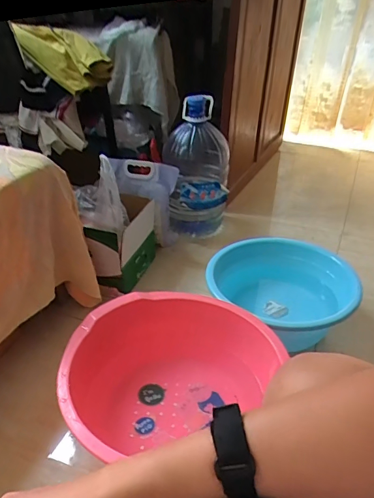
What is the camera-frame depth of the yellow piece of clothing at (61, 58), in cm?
124.9
